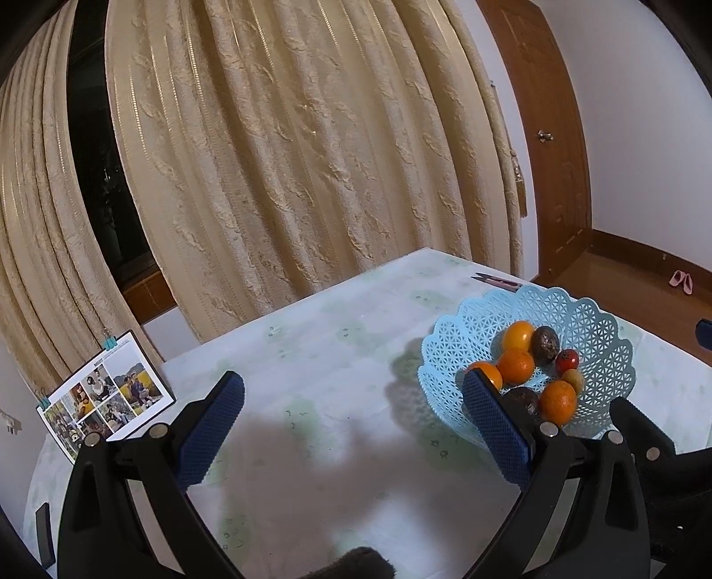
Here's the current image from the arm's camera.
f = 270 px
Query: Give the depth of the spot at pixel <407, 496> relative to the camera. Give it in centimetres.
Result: approx. 17.4 cm
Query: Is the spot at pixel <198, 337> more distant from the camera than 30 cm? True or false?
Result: true
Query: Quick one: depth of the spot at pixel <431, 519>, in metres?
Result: approx. 0.150 m
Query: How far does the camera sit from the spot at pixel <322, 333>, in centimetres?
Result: approx. 43.0 cm
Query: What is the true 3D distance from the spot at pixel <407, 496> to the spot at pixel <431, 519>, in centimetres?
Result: approx. 3.0 cm
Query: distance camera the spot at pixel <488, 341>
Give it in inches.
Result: approx. 11.2 in
